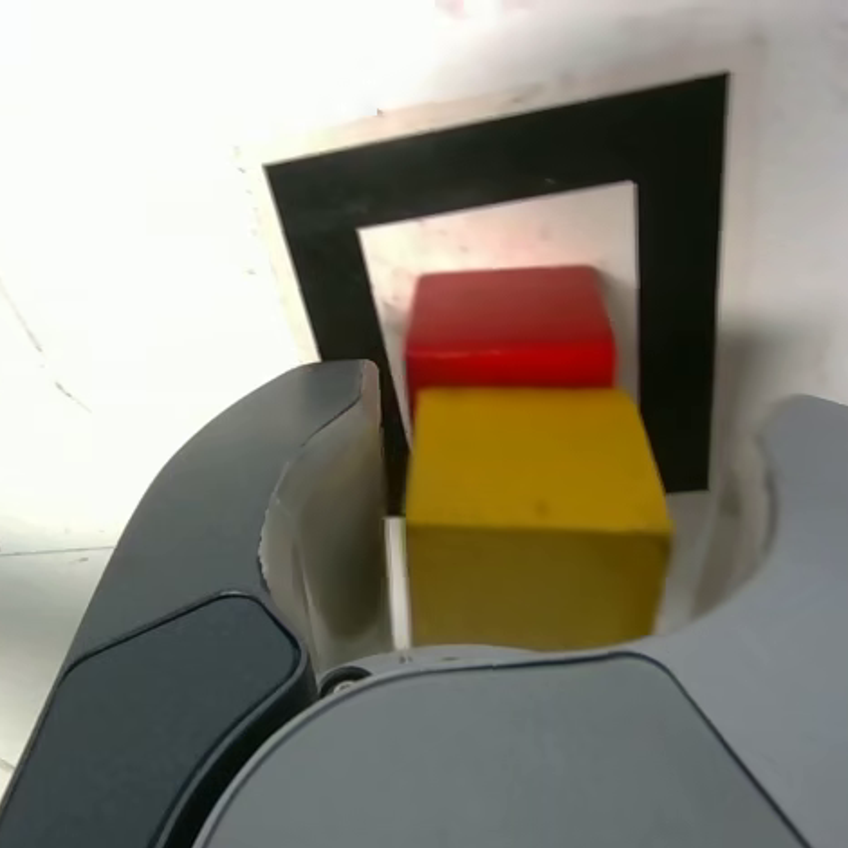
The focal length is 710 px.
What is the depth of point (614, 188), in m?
0.151
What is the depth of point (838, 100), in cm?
13.6
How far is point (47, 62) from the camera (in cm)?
15.1
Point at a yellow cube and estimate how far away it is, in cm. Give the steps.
Position in the image: (540, 527)
Endpoints: (406, 517), (670, 521)
Size in the image = √((670 - 406)² + (521 - 517)²) = 264 px
Physical size ≈ 4.0 cm
Depth = focal length × physical size / size in the image = 710 × 4.0 / 264 = 10.8 cm
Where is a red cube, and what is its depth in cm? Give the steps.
Position in the image: (527, 325)
Endpoints: (406, 342), (609, 321)
Size in the image = √((609 - 406)² + (342 - 321)²) = 204 px
Physical size ≈ 4.0 cm
Depth = focal length × physical size / size in the image = 710 × 4.0 / 204 = 13.9 cm
